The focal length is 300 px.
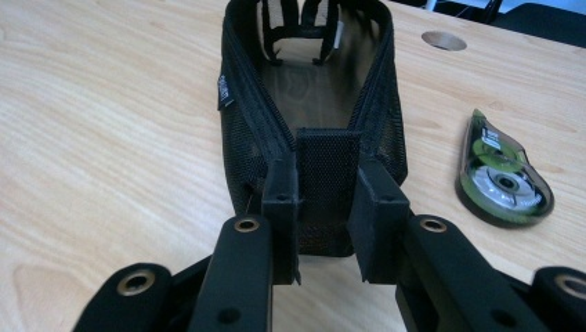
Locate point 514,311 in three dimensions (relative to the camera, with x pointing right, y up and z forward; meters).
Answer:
(0.035, -0.023, 0.047)

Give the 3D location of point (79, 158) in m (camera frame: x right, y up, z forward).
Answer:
(-0.133, 0.005, 0.186)

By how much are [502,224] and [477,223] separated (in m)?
0.01

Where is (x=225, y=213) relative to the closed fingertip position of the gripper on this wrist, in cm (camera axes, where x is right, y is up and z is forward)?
(-4.6, -2.0, 5.4)

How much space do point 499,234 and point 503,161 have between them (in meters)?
0.05

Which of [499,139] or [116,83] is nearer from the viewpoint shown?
[499,139]

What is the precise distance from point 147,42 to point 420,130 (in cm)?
26.7

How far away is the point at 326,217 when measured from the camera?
0.09 metres

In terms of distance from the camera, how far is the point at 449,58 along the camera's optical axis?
0.31 m

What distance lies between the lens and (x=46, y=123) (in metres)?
0.21

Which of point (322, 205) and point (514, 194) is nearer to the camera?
point (322, 205)

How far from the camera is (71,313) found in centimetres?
12.7

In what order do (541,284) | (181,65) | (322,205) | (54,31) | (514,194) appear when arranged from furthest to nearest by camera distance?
(54,31)
(181,65)
(514,194)
(322,205)
(541,284)

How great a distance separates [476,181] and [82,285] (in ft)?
0.70

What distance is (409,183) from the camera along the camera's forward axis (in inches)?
7.44

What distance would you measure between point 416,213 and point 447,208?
0.81 inches

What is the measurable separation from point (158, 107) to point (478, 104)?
262mm

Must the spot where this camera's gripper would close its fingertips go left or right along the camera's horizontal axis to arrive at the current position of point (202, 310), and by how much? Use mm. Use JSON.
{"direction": "left", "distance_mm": 23}

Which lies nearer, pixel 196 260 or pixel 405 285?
pixel 405 285

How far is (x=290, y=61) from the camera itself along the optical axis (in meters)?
0.28

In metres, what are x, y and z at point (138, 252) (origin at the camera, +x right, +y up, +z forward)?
(-0.076, -0.043, 0.148)

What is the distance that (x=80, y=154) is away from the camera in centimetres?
18.8

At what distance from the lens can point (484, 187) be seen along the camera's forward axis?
173mm

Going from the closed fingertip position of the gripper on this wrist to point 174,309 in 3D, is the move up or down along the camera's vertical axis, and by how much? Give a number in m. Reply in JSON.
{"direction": "down", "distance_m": 0.023}

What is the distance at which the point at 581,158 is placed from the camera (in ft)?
0.71

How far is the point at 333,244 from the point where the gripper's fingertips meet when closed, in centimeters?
3.3

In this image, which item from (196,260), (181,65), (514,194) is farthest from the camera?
(181,65)
